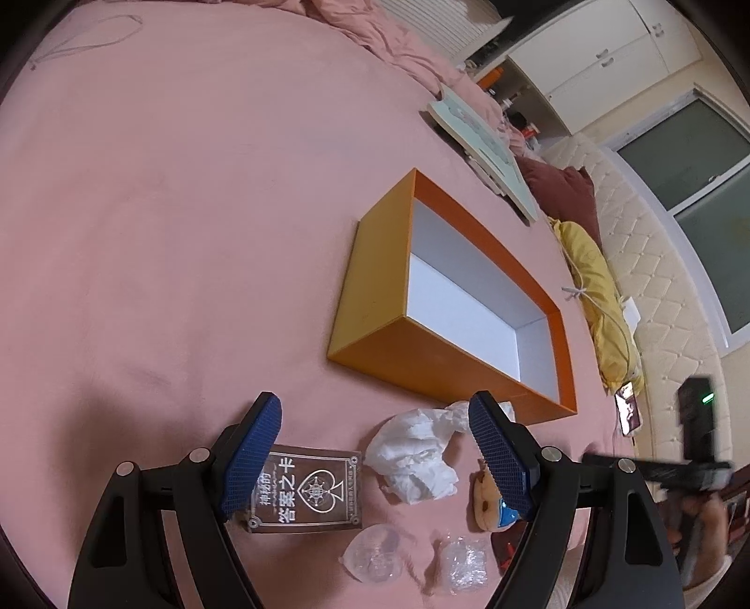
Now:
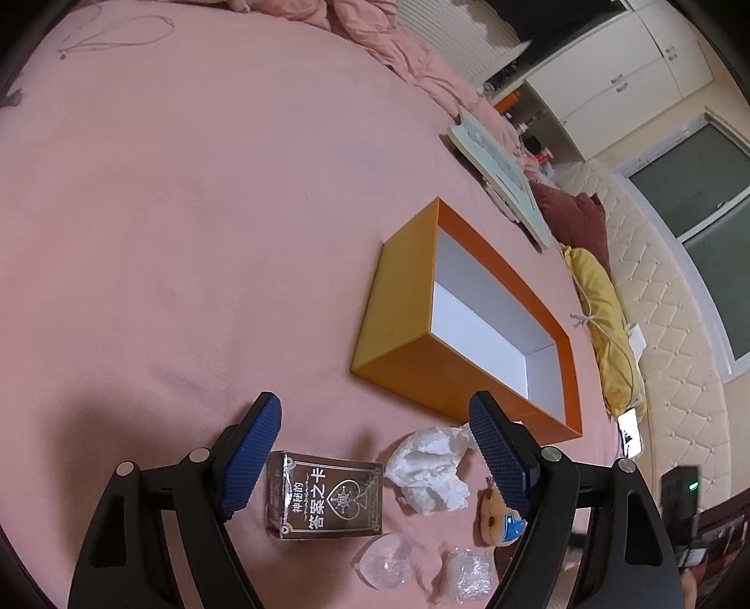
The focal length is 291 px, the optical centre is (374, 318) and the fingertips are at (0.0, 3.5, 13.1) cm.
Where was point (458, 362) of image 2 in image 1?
[439, 344]
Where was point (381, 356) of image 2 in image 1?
[357, 341]
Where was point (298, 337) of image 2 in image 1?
[267, 324]
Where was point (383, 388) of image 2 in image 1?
[360, 372]
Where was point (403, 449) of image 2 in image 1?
[383, 435]
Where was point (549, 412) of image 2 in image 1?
[542, 392]
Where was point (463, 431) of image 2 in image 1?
[447, 413]
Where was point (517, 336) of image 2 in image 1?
[505, 310]
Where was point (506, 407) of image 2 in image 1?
[496, 390]
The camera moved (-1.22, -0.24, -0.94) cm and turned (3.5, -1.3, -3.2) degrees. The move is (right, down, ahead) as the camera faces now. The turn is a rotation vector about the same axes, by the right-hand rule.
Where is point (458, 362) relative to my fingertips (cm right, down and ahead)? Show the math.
In image 1: (439, 344)
Lens distortion: too large to triangulate
Depth by eye ≈ 13.6 cm
Right of the camera ≈ 4.1 cm
Down from the camera ≈ 2.1 cm
Offset = (right, down, depth) - fingertips = (4.1, 2.1, 13.6) - (0.0, 3.5, 13.1) = (4.1, -1.4, 0.5) cm
Between the fingers? maybe
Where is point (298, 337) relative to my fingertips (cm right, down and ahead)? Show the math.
In image 1: (267, 324)
Lens distortion: too large to triangulate
Depth by eye ≈ 15.3 cm
Right of the camera = (x - centre x) × depth / focal length = (298 - 374) × 15.3 / 291 = -4.0 cm
Down from the camera = (y - centre y) × depth / focal length = (337 - 318) × 15.3 / 291 = 1.0 cm
Offset = (right, down, depth) - fingertips = (-4.0, 1.0, 15.3) - (0.0, 3.5, 13.1) = (-4.0, -2.5, 2.2) cm
Between the fingers? no
